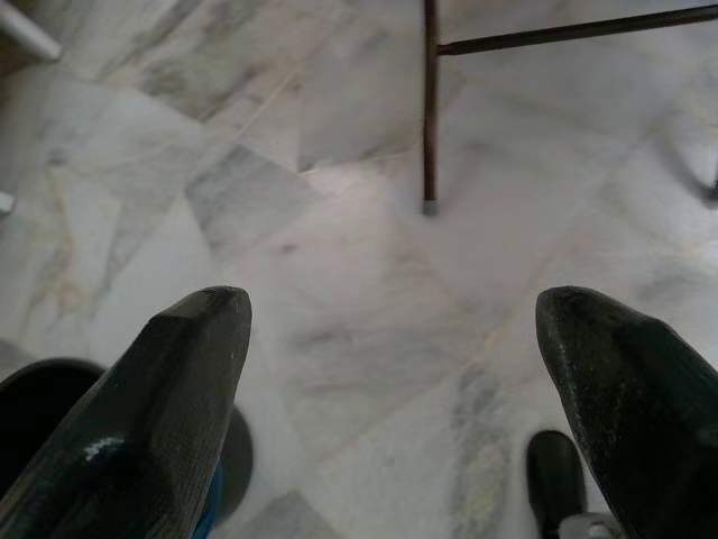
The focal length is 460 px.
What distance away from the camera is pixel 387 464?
66.3cm

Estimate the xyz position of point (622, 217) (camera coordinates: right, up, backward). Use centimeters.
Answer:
(38.0, 8.5, -66.9)

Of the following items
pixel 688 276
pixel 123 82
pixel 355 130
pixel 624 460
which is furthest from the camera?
pixel 123 82

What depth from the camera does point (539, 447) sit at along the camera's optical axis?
0.604m

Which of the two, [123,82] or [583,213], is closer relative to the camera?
[583,213]

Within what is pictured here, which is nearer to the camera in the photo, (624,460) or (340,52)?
(624,460)

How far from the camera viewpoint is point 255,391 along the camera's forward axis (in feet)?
2.451

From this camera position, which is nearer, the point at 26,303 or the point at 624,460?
the point at 624,460

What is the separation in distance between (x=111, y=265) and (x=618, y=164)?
0.917 m

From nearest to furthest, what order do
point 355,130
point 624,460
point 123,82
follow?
1. point 624,460
2. point 355,130
3. point 123,82

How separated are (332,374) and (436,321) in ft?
0.596

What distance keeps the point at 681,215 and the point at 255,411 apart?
701mm

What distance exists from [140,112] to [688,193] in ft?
3.322

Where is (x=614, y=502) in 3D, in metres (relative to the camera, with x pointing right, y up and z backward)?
(0.040, -0.036, -0.072)

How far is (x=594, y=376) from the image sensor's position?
7.7 cm

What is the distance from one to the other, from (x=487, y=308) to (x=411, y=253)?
147 millimetres

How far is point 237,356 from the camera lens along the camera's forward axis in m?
0.096

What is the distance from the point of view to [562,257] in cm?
67.3

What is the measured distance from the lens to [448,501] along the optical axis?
63.0 cm

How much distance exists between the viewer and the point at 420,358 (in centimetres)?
68.7

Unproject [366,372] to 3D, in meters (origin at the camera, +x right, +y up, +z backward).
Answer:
(0.006, -0.149, -0.705)

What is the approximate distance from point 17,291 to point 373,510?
838 mm

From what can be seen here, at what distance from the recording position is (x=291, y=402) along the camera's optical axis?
72.6cm
